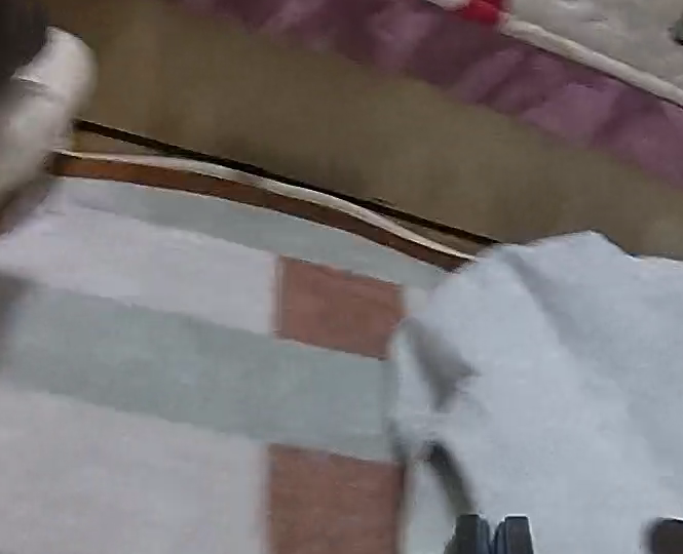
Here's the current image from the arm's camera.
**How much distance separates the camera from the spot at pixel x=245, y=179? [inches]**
18.3 inches

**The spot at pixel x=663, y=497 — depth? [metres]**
0.340 metres

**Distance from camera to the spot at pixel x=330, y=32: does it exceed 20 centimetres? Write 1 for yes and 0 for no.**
1

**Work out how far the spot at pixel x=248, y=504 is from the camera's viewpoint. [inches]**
11.1 inches

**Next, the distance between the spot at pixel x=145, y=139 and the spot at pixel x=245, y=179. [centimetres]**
6.8 centimetres

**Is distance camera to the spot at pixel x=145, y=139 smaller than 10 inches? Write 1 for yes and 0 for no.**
0

